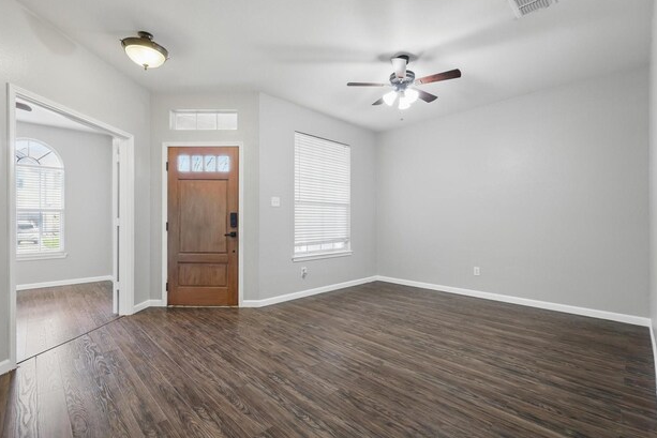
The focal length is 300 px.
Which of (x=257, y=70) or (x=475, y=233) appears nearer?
(x=257, y=70)

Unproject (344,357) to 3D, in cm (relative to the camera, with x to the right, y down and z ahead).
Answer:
(14, 121, 265)

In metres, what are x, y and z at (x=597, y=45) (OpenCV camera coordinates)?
(2.68, -1.73, 3.04)

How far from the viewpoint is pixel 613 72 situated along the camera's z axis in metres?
3.57

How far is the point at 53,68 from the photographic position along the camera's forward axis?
109 inches

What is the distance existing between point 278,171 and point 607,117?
420 centimetres

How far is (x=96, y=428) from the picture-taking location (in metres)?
1.74

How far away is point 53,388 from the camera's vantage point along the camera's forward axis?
217 cm

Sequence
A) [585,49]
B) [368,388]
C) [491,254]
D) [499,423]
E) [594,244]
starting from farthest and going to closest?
[491,254] > [594,244] > [585,49] > [368,388] > [499,423]

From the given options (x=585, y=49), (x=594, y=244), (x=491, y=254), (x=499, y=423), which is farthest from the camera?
(x=491, y=254)

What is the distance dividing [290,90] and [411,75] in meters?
1.61

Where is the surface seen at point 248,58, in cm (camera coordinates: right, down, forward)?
(-87, -175, 333)

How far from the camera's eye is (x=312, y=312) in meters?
3.97

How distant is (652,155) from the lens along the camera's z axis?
116 inches

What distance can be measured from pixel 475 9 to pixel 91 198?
699 centimetres

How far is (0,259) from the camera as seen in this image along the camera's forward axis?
2.35 metres

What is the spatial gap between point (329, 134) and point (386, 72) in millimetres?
1774

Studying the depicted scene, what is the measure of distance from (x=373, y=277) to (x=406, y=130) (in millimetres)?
2887

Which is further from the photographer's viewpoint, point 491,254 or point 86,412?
point 491,254

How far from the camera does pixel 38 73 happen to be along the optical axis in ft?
8.66

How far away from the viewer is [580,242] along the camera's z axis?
12.6ft

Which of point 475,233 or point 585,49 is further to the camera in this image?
point 475,233

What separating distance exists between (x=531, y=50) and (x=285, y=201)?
3404 mm
